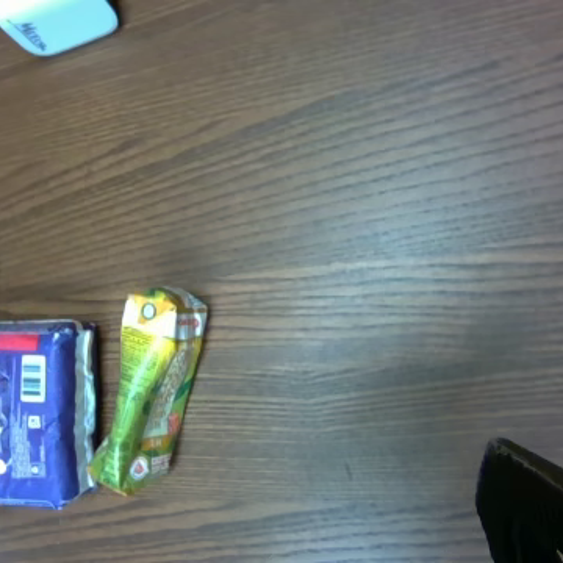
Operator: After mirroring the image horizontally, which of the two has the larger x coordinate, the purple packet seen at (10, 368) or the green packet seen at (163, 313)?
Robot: the purple packet
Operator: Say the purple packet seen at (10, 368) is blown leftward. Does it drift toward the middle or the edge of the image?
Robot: the edge
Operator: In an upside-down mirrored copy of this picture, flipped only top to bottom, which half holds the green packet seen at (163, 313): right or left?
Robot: left
